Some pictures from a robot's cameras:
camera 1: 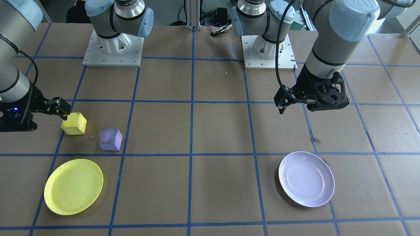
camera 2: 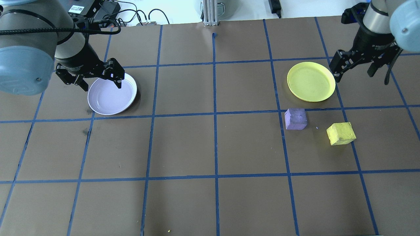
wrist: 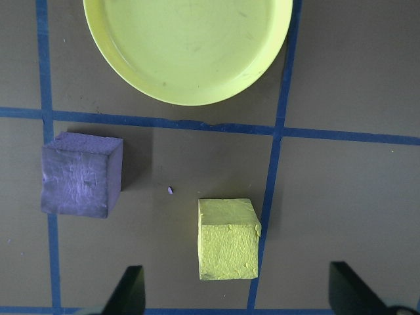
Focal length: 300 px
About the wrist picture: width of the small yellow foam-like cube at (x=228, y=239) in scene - 6.0cm
